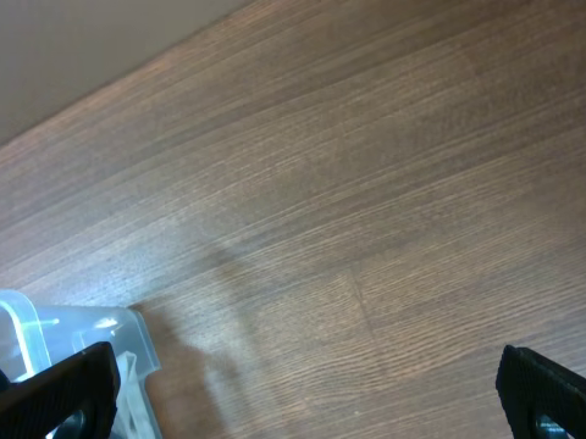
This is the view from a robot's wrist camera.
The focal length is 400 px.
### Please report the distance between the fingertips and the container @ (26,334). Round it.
~25 cm

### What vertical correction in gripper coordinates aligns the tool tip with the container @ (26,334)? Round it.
10 cm down

